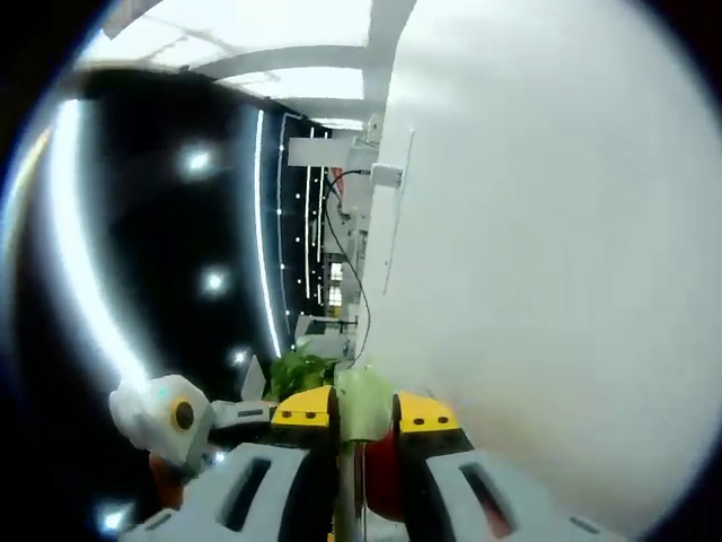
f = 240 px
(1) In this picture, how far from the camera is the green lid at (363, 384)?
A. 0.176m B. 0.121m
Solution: B
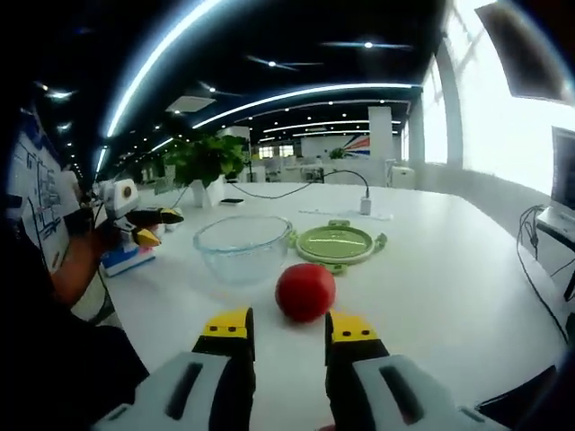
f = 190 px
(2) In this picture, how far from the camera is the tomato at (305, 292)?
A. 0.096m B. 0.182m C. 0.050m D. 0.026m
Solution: B
